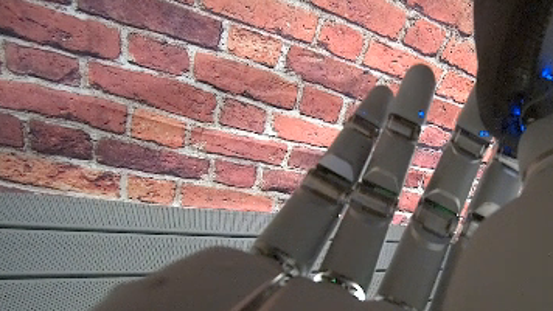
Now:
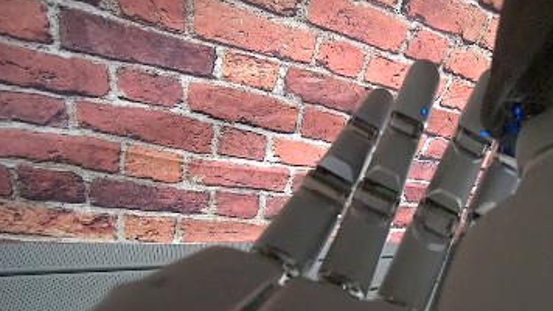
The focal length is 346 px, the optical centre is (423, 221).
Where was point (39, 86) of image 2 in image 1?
[55, 44]
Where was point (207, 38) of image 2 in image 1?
[215, 11]
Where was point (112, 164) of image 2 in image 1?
[119, 125]
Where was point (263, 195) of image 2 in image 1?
[260, 167]
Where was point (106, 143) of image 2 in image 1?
[114, 105]
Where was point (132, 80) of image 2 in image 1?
[142, 45]
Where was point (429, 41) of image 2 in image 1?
[426, 30]
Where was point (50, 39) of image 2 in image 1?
[68, 0]
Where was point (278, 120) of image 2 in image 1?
[279, 96]
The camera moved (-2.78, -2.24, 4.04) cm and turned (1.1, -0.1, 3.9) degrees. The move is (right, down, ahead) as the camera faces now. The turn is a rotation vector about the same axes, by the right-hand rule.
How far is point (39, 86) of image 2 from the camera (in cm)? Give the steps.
Same point in image 1: (55, 44)
Lens distortion: small, but non-square pixels can throw off triangulation
Depth by eye ≈ 51.8 cm
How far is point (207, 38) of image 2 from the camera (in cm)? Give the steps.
Same point in image 1: (215, 11)
Lens distortion: small, but non-square pixels can throw off triangulation
Depth by eye ≈ 55.1 cm
